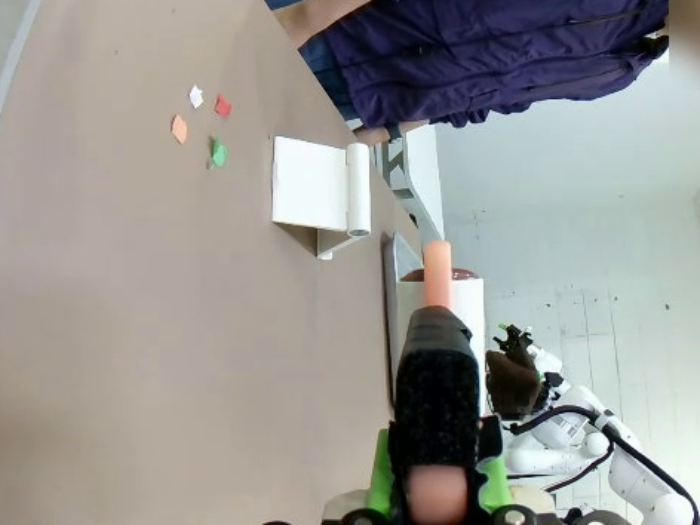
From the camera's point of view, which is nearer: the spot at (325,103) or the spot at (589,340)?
spot at (325,103)
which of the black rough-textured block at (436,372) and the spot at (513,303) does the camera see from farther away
spot at (513,303)
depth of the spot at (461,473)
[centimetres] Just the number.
10.7
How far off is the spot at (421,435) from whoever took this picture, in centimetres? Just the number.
10.8
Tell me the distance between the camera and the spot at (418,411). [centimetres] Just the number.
10.9
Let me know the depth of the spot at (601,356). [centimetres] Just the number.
366.4
